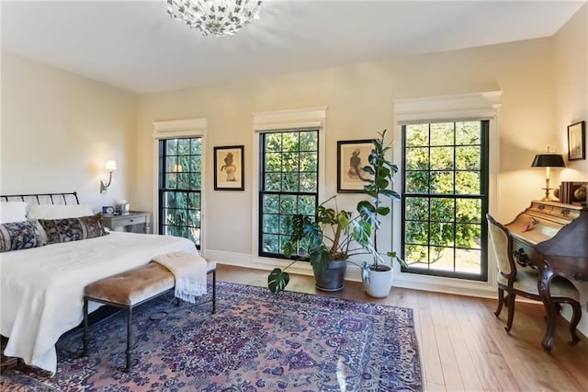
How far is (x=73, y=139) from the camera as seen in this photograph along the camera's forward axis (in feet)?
13.7

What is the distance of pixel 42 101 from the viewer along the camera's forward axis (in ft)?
12.5

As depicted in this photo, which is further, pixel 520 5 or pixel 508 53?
pixel 508 53

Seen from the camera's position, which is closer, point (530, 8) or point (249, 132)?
point (530, 8)

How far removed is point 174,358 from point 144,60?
3408 mm

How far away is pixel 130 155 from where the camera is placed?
199 inches

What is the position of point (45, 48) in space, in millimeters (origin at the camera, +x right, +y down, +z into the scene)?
(-2825, -1676, 3383)

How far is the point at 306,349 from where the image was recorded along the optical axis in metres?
2.28

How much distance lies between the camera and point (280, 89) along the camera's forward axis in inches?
166

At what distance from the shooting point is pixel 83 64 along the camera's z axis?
3.86 metres

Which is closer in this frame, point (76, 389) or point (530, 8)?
point (76, 389)

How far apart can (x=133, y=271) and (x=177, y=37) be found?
239cm

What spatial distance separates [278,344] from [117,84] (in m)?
4.55

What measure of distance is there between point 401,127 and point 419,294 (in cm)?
201

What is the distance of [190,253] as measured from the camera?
3037 millimetres

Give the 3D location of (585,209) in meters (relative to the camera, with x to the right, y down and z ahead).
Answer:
(2.13, 0.10, 2.17)

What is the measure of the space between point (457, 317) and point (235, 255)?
3.00 meters

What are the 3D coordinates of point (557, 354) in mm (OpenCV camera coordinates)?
(1975, 1189, 2232)

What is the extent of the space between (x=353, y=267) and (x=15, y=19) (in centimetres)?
443

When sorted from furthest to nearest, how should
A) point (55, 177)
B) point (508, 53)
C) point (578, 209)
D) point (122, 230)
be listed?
point (122, 230) → point (55, 177) → point (508, 53) → point (578, 209)

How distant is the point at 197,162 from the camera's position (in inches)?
191

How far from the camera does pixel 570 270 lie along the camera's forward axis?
2229 mm

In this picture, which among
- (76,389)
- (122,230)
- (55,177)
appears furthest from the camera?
(122,230)
